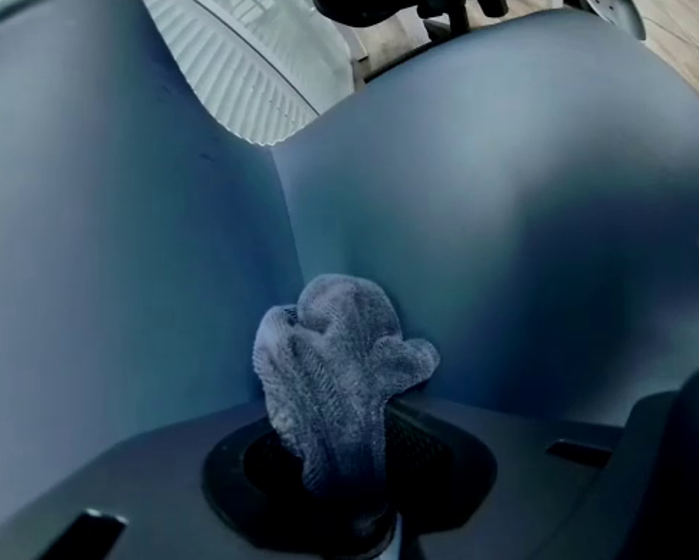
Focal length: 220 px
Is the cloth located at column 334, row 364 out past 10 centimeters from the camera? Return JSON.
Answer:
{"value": false}
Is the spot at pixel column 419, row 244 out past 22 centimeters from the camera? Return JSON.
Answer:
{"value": false}
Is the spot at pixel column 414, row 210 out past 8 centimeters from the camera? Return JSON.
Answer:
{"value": true}
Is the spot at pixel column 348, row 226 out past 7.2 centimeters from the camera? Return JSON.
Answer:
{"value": true}
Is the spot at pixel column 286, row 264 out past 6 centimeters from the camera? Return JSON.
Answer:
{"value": true}
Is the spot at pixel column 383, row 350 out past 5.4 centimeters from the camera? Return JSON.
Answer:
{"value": true}
